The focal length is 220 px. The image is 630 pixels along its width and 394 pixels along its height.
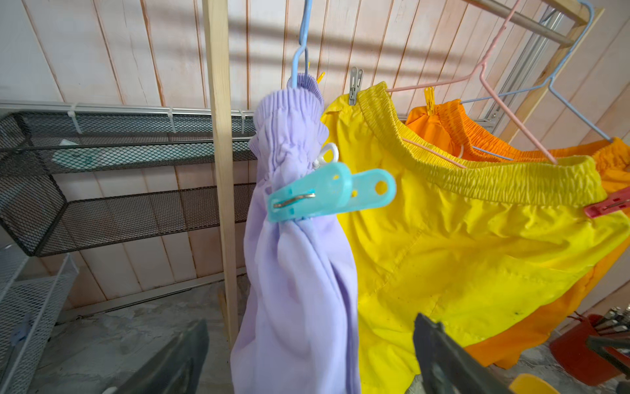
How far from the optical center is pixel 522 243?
296mm

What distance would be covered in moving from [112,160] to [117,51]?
155 millimetres

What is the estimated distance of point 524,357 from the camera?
51.5cm

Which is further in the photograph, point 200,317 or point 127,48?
point 200,317

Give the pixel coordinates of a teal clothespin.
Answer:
(327, 194)

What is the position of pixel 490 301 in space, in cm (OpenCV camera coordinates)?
(26.4, 13.7, 32.2)

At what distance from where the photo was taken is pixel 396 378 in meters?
0.43

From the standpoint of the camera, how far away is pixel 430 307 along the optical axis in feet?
1.23

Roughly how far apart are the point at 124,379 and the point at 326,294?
49.1cm

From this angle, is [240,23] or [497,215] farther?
[240,23]

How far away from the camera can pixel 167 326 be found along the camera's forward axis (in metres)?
0.46

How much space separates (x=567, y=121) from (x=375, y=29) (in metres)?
0.58

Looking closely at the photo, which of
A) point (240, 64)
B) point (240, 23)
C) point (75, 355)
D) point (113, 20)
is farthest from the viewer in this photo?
point (75, 355)

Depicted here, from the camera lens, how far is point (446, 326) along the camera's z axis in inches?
14.64

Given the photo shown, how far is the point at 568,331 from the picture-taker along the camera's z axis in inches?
20.77

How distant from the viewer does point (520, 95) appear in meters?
0.65

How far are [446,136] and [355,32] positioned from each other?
26.5cm

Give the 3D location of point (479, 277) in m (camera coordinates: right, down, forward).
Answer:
(0.255, 0.107, 0.330)
